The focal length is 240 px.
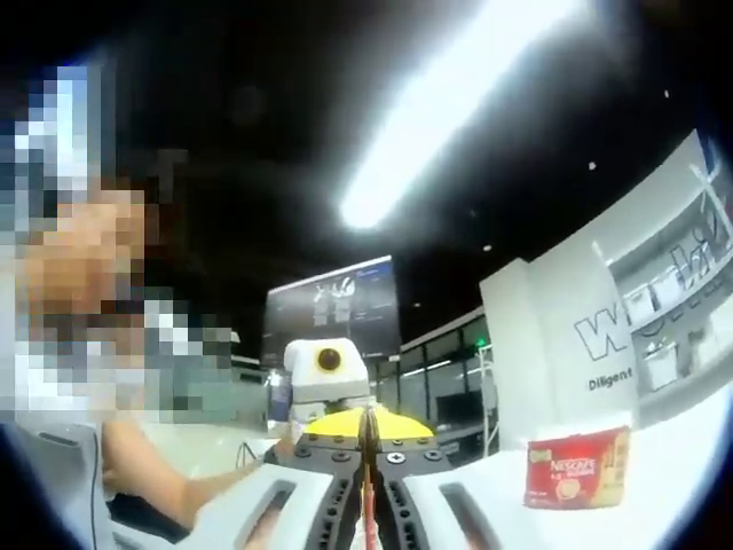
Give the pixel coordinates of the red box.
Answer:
[569, 470]

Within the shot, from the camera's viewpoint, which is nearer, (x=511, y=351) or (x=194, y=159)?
(x=194, y=159)

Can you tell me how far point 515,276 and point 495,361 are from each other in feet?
3.37

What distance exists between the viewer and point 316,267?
278.3cm

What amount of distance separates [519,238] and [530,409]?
1.86 metres

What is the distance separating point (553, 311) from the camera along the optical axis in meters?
2.08

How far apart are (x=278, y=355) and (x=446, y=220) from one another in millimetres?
1941

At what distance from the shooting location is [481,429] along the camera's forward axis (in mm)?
2172

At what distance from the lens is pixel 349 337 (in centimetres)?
75.8

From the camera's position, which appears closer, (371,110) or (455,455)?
(371,110)

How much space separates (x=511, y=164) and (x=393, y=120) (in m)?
1.05

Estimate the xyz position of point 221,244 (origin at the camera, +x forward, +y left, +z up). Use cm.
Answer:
(237.9, 168.2, 58.7)

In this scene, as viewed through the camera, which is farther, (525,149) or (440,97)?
(525,149)

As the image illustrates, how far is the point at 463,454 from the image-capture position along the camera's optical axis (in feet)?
6.46

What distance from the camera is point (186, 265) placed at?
2.59 metres

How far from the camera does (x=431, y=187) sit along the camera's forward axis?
6.105 ft

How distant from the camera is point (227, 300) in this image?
332.5 centimetres

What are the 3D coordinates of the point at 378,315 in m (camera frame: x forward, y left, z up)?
(0.741, -0.033, -0.062)
